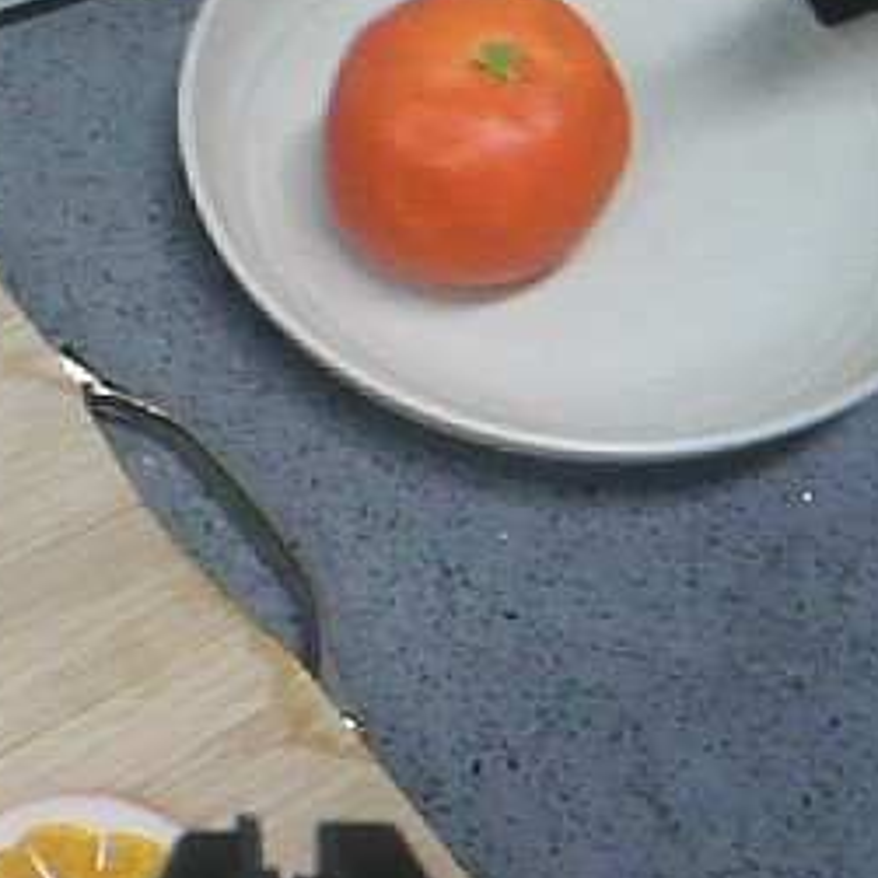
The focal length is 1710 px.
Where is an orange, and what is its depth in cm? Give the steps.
Location: (480, 113)
Opposite edges: (327, 131), (631, 131)
Size in pixels = 631 - 327 = 304 px
Physical size ≈ 6.9 cm
Distance from the camera = focal length · physical size / size in pixels = 1710 · 6.9 / 304 = 38.8 cm
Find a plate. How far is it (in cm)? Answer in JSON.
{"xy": [792, 243], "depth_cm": 43.9}
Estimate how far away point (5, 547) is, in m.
0.336
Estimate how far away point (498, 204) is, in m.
0.379
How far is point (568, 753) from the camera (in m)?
0.350
